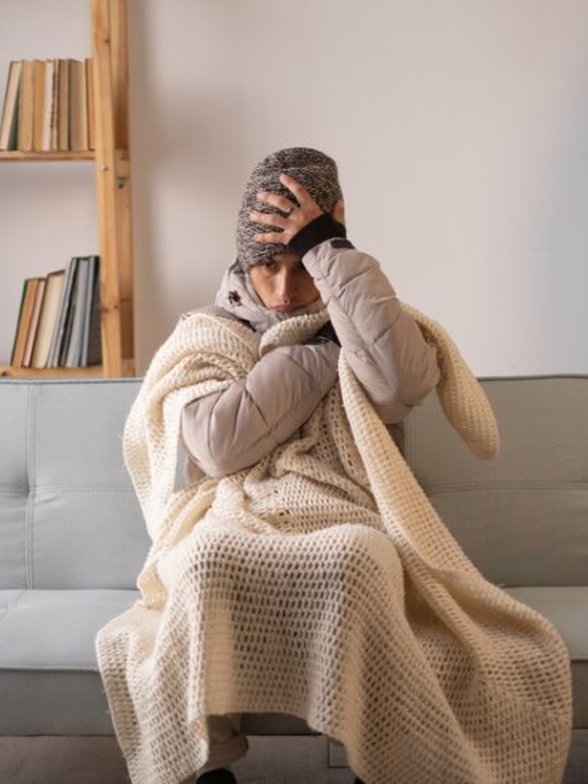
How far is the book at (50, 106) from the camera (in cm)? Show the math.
Edge pixels: (52, 60), (46, 151)
Actual size ≈ 21.8 cm
Apparent size = √((52 - 46)² + (151 - 60)²) = 91 px
Focal length ≈ 1320 px
Depth = focal length × actual size / apparent size = 1320 × 21.8 / 91 = 316.2 cm
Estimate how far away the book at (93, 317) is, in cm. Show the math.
Edge pixels: (93, 256), (93, 366)
Actual size ≈ 26.8 cm
Apparent size = 366 - 256 = 110 px
Depth = focal length × actual size / apparent size = 1320 × 26.8 / 110 = 321.6 cm
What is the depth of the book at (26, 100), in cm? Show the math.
Edge pixels: (28, 60), (25, 152)
Actual size ≈ 21.9 cm
Apparent size = √((28 - 25)² + (152 - 60)²) = 92 px
Depth = focal length × actual size / apparent size = 1320 × 21.9 / 92 = 314.2 cm
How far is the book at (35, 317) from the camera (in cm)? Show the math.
Edge pixels: (41, 277), (27, 368)
Actual size ≈ 22.5 cm
Apparent size = √((41 - 27)² + (368 - 277)²) = 92 px
Depth = focal length × actual size / apparent size = 1320 × 22.5 / 92 = 322.8 cm
